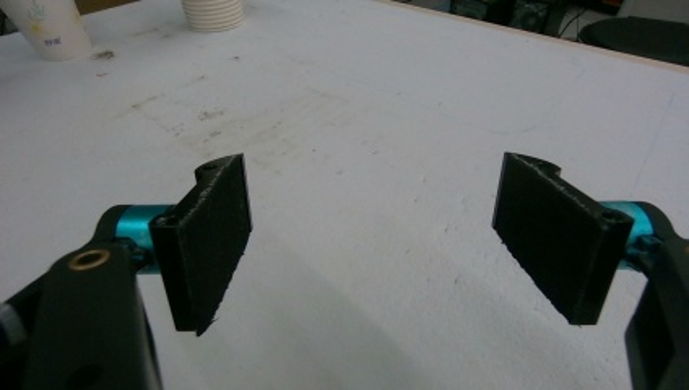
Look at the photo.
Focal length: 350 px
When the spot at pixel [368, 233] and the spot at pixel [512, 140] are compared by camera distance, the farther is the spot at pixel [512, 140].
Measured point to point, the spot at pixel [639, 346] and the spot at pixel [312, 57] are 36.4 cm apart.
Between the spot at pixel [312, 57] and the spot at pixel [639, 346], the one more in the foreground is the spot at pixel [639, 346].
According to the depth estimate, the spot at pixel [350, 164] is 24.4 cm from the camera.
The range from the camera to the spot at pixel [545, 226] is 8.8 cm.
